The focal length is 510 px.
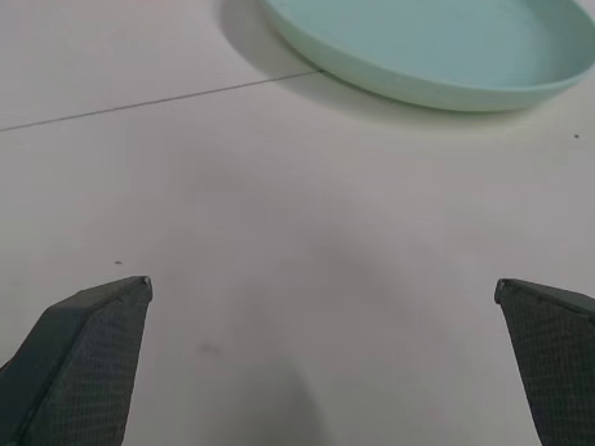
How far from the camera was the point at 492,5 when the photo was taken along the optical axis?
0.337 meters

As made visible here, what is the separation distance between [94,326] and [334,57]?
0.620 feet

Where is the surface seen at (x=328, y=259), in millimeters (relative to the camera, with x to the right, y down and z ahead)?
(10, 13, 172)

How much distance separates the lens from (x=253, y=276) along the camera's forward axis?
0.163 metres

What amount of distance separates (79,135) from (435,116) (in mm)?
161

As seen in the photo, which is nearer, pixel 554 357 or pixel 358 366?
pixel 554 357

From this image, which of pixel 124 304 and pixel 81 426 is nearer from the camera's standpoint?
pixel 81 426

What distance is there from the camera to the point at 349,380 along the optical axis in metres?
0.141

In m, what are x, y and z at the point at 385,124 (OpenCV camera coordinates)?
(0.040, -0.045, 0.239)

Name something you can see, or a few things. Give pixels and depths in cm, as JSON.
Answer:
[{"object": "plate", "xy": [434, 22], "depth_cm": 31.2}]

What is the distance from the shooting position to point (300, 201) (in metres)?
0.193

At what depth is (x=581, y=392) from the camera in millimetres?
75

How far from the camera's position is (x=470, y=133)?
0.244 metres

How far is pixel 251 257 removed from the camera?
0.169m

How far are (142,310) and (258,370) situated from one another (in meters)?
0.053

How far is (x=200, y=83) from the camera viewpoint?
241 millimetres

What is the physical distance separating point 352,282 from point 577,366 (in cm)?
9.3
